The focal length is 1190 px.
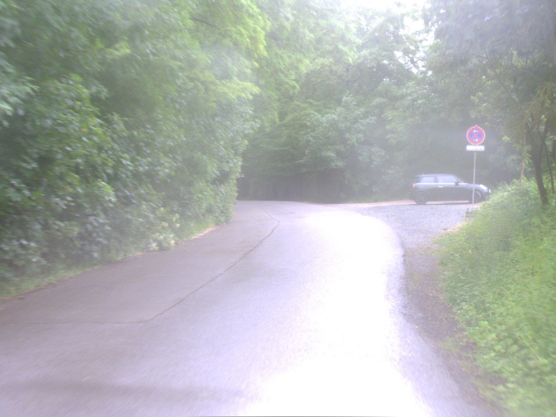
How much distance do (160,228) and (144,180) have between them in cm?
113

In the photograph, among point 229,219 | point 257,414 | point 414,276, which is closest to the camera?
point 257,414

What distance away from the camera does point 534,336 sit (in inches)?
463

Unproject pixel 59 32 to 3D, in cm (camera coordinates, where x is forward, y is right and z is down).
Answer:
(1738, -319, -255)

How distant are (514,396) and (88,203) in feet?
35.0

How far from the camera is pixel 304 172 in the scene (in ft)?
260

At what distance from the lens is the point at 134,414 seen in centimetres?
852

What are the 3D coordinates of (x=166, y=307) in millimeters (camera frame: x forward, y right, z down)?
(15552, -1450, 1285)

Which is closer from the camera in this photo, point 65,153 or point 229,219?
point 65,153

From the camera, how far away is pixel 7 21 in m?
12.7

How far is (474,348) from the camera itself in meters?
13.2

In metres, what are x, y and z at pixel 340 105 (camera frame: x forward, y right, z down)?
(72.18, 3.76, -6.23)

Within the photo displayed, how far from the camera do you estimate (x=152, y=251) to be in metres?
26.2

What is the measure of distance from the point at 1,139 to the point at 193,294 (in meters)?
3.48

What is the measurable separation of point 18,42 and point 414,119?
5105cm

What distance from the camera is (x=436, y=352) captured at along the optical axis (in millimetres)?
12231

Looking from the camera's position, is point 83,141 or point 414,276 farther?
point 414,276

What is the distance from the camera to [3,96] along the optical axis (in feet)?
45.5

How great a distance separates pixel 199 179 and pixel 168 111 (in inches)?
314

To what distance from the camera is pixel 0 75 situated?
14327 mm

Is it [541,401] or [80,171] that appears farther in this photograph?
[80,171]

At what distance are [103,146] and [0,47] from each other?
433 centimetres

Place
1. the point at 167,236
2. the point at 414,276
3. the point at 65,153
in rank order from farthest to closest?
1. the point at 167,236
2. the point at 414,276
3. the point at 65,153
